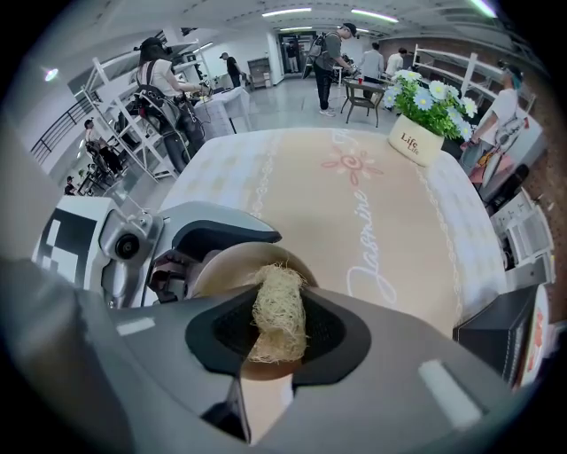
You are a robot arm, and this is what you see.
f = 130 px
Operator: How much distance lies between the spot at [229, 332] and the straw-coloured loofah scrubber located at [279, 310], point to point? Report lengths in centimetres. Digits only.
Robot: 3.7
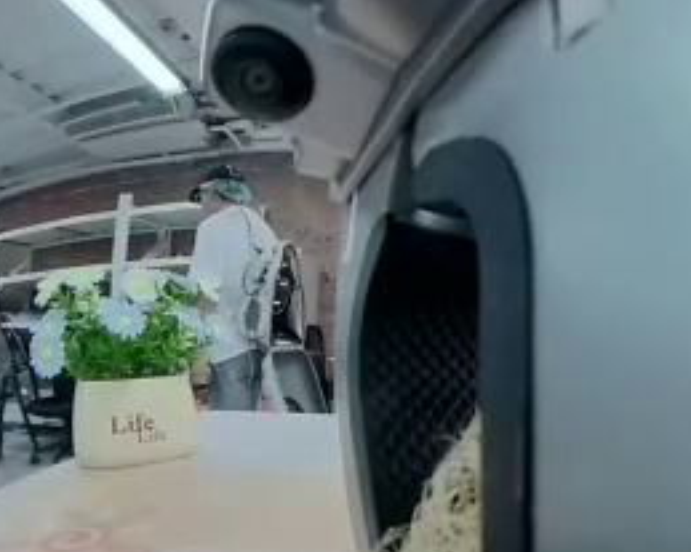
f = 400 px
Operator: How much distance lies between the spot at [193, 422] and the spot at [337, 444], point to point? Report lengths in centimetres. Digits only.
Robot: 15.3
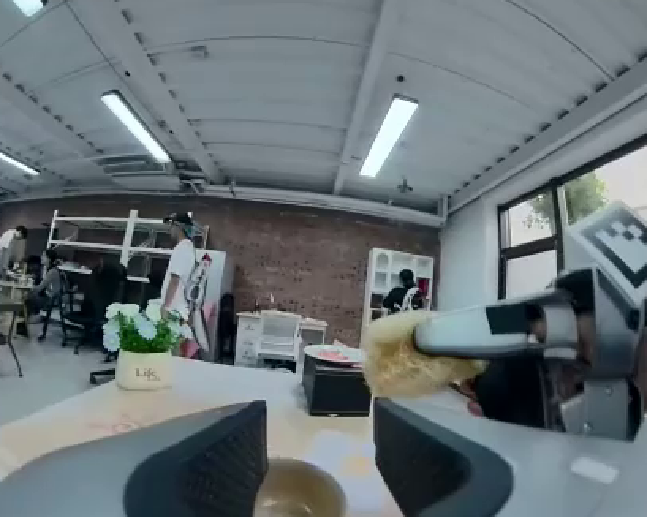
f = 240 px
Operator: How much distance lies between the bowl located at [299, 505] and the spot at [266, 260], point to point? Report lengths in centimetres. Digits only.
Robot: 351.1
